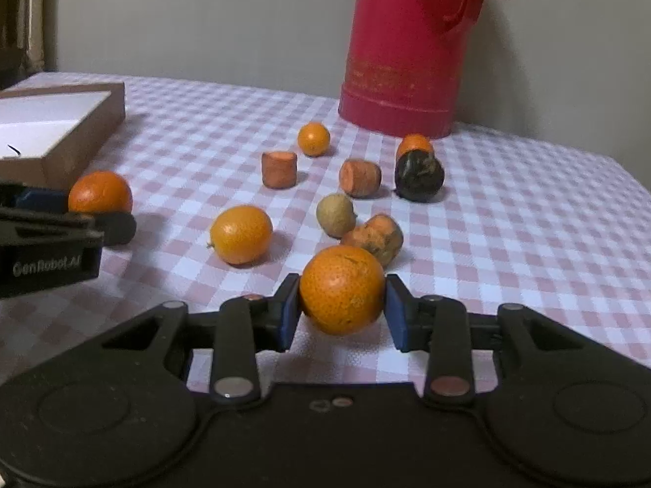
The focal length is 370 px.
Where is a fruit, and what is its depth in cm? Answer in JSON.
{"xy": [342, 284], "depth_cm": 12.2}
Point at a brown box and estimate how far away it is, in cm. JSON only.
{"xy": [57, 128], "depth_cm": 32.7}
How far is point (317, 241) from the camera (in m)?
0.23
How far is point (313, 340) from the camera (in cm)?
16.6
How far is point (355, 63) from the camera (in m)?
0.43
